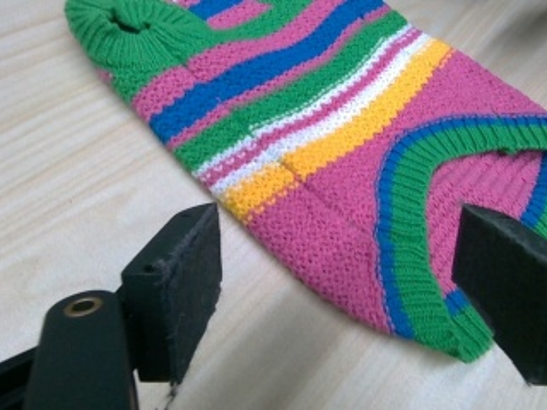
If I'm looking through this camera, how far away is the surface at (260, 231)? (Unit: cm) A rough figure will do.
15 cm
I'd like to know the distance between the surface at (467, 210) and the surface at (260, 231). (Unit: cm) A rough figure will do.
8 cm
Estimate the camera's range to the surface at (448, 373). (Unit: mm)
134 mm
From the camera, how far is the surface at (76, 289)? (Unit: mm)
139 mm
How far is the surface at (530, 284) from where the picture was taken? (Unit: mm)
69 mm
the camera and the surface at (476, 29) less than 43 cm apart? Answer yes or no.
yes
